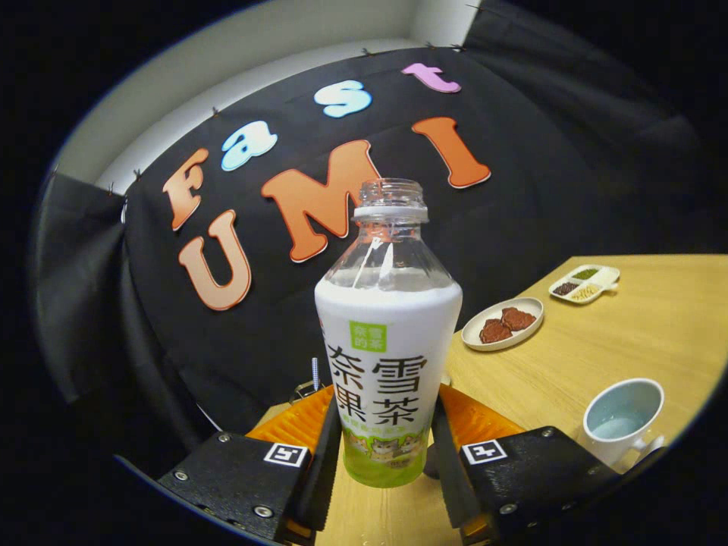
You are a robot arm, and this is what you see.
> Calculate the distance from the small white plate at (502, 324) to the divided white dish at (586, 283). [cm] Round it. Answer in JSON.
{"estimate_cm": 23}
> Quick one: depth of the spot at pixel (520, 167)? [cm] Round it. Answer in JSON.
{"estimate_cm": 62}
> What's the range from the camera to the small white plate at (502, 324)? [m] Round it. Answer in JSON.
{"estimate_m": 0.46}
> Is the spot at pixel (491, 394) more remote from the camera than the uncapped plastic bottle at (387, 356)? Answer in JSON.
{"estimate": true}
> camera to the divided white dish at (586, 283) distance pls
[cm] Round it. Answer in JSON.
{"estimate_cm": 39}
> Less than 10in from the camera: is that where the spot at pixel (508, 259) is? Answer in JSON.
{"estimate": false}
